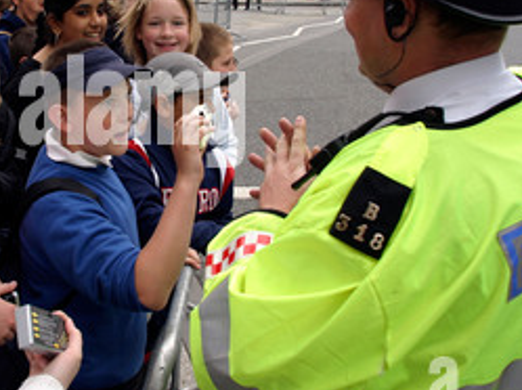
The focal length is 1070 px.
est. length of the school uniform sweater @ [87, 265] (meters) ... 0.48
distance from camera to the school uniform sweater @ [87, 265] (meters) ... 1.91
